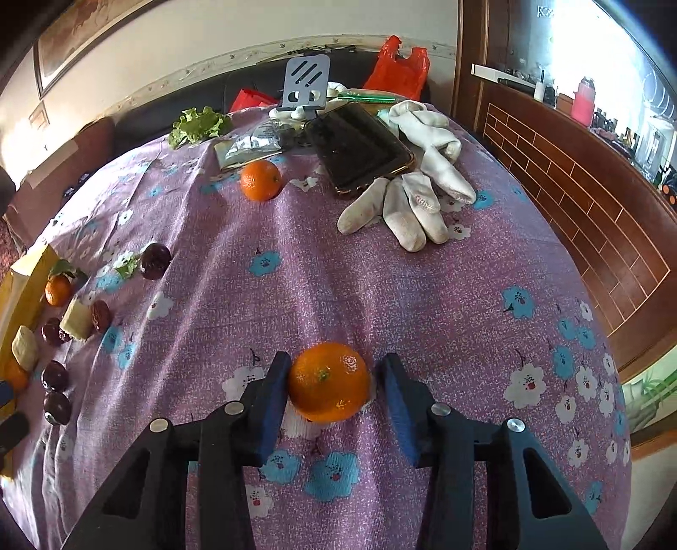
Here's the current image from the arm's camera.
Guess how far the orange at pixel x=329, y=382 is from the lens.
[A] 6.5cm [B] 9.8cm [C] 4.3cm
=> B
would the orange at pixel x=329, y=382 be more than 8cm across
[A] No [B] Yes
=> A
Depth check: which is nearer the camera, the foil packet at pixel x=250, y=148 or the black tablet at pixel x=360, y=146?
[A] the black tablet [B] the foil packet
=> A
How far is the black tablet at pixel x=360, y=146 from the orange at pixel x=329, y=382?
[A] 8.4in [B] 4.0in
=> A
